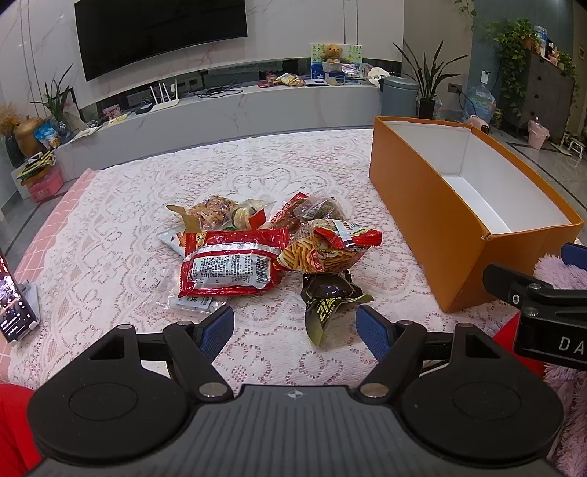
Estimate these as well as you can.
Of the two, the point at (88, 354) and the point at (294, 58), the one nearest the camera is the point at (88, 354).
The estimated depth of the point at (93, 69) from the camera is 47.1 inches.
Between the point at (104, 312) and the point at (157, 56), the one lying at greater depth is the point at (157, 56).
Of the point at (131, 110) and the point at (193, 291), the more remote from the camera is the point at (131, 110).
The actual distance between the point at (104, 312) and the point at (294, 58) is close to 77.5 inches.
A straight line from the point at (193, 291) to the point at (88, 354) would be 8.0 inches long.
